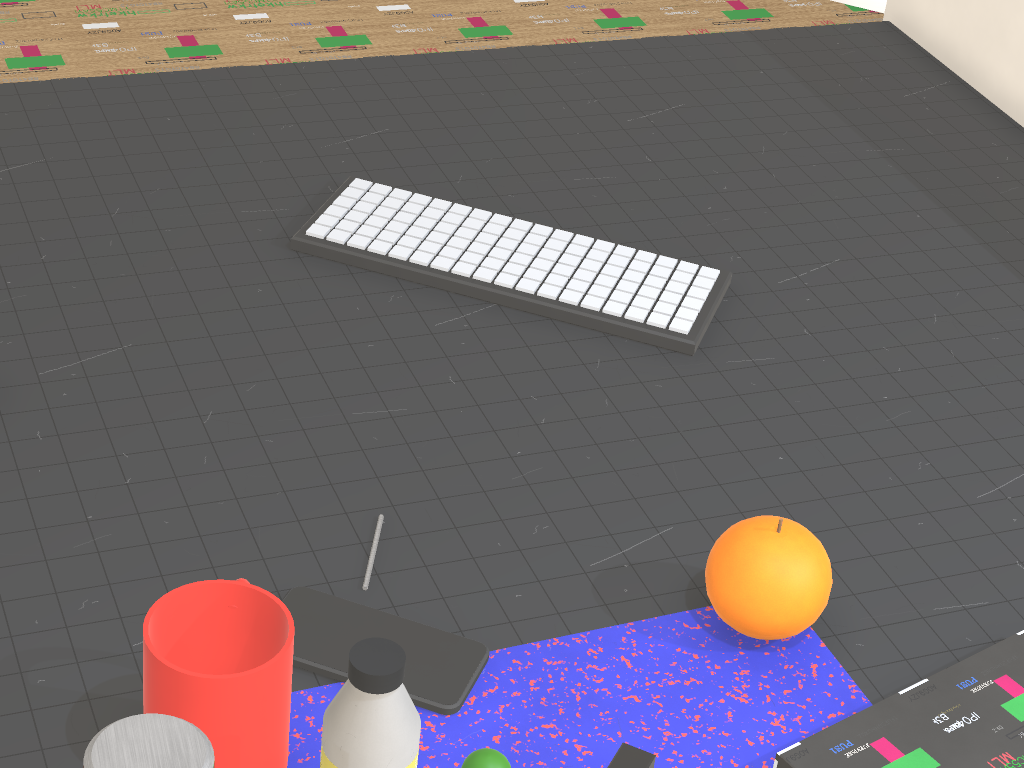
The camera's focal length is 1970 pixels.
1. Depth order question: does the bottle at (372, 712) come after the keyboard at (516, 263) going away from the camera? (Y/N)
N.
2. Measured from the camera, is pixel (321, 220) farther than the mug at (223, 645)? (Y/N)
Y.
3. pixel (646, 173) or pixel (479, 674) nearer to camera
pixel (479, 674)
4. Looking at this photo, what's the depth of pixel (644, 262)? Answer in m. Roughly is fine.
1.7
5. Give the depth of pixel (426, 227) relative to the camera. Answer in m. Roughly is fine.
1.7
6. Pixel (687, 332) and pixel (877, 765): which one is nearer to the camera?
pixel (877, 765)
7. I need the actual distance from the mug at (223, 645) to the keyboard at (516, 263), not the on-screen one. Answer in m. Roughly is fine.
0.6
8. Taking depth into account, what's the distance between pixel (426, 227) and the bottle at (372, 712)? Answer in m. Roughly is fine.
0.7
